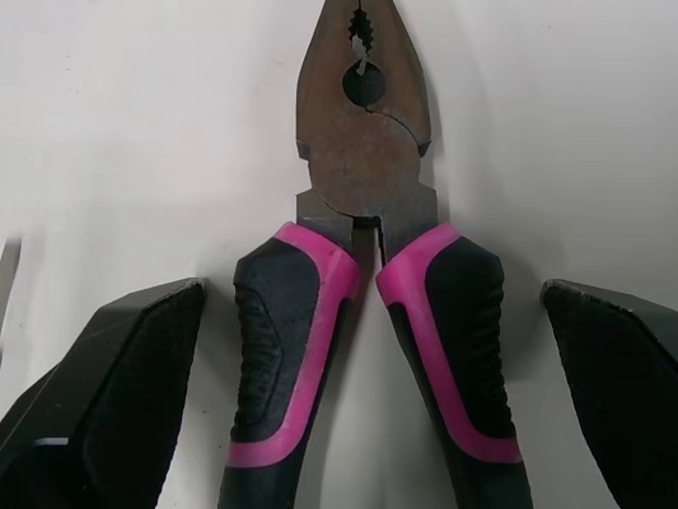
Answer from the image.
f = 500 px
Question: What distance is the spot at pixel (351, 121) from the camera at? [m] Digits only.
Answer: 0.095

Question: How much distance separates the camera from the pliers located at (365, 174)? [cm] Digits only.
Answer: 9.3

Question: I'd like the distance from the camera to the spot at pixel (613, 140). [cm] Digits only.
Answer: 11.1

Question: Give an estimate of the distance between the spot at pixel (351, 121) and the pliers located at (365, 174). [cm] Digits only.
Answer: 1.1

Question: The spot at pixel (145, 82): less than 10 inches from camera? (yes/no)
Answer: yes

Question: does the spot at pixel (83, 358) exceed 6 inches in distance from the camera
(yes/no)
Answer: no

